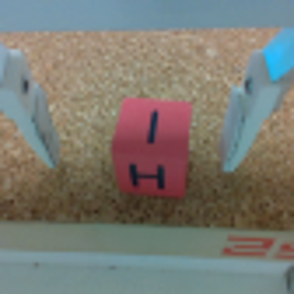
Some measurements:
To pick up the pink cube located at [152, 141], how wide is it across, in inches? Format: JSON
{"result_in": 1.2}
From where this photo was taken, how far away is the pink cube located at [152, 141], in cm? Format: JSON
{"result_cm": 15.7}
